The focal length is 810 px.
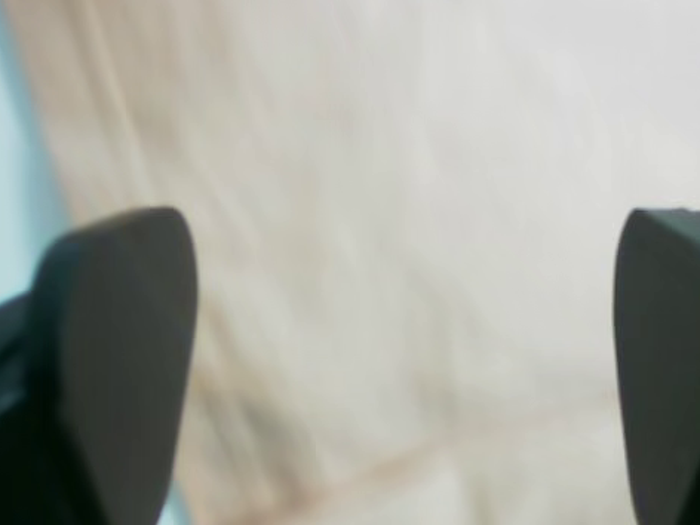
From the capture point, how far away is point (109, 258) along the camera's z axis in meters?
0.090

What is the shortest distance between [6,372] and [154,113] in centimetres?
12.5

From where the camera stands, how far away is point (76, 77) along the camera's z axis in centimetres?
19.6

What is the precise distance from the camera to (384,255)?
7.84 inches

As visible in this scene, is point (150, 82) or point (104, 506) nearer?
point (104, 506)

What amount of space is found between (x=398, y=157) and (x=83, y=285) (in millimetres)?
125

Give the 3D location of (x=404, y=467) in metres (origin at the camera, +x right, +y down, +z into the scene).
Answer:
(0.014, 0.051, 0.197)

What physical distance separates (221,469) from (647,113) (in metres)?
0.140

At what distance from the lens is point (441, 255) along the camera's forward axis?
0.657 ft

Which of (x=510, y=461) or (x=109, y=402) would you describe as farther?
(x=510, y=461)

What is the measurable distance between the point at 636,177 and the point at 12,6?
0.155 m

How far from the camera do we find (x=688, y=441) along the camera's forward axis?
0.078 meters

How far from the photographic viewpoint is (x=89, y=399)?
83 millimetres

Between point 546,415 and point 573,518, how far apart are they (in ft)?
0.090

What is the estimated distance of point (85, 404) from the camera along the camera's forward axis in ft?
0.270

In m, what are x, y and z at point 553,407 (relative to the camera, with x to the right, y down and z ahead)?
(0.052, 0.037, 0.201)

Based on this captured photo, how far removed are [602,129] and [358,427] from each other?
0.098 m

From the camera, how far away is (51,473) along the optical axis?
0.082 metres

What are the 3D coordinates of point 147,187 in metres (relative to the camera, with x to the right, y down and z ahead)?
(-0.046, -0.017, 0.195)

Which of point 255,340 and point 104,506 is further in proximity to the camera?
point 255,340

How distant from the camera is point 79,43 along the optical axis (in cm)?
19.6
